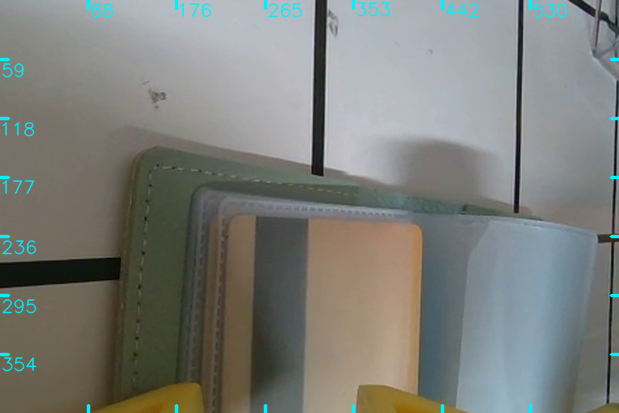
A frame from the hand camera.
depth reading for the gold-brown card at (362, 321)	4.5 in
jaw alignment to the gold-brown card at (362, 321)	right 0.7 in / up 0.1 in
